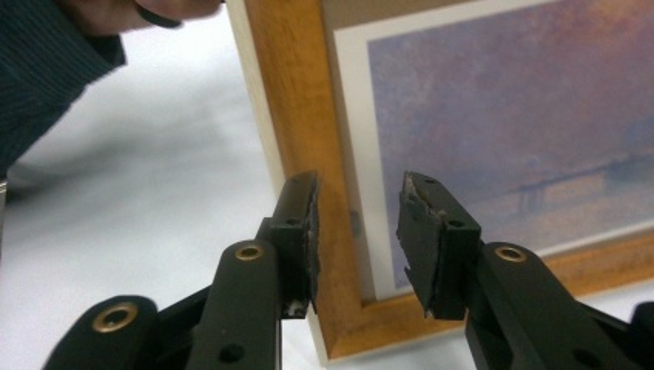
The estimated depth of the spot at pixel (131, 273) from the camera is 22 cm.
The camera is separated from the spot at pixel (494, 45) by 12 cm.
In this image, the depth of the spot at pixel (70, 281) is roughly 22 cm.
